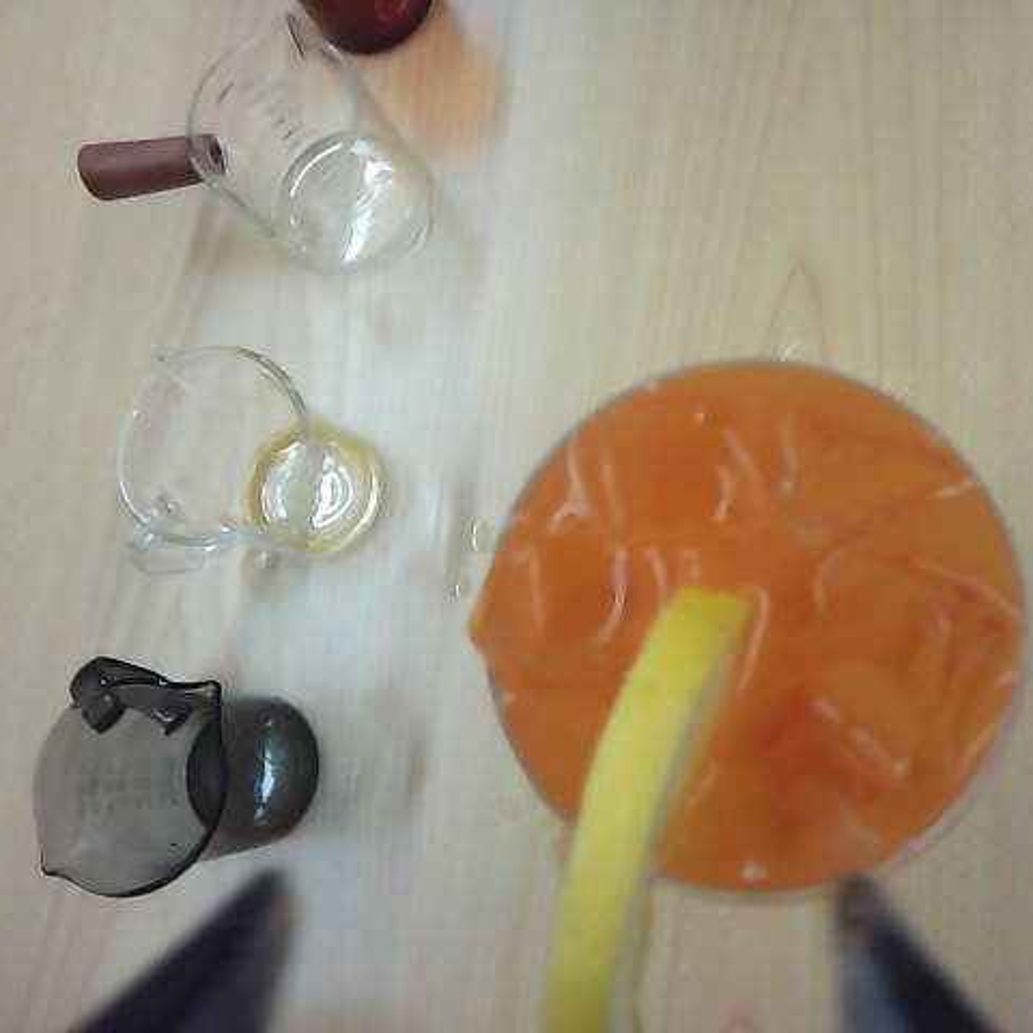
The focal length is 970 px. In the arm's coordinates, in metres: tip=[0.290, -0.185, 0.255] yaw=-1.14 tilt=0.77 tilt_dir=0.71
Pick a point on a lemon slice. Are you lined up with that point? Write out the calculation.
Lemon slice: at (672, 687)
Spot straight below the gripper: (555, 910)
Offset right in the image ≈ 0.012 m
Offset up in the image ≈ 0.021 m
Image right, in the arm's axes = (cos(yaw), sin(yaw)) = (cos(-1.14), sin(-1.14)) = (0.418, -0.909)
Image up, in the arm's axes = (-sin(yaw), cos(yaw)) = (0.909, 0.418)
Move = offset right × image right + offset up × image up = 0.012 × (0.418, -0.909) + 0.021 × (0.909, 0.418) = (0.024, -0.002) m
Goal = tip + move = (0.290, -0.185) + (0.024, -0.002) = (0.314, -0.187) m
Distance to move = √(0.024² + (-0.002)²) = 0.024 m
Lined up (within 0.02 m)? 0.024 ≥ 0.02, so no
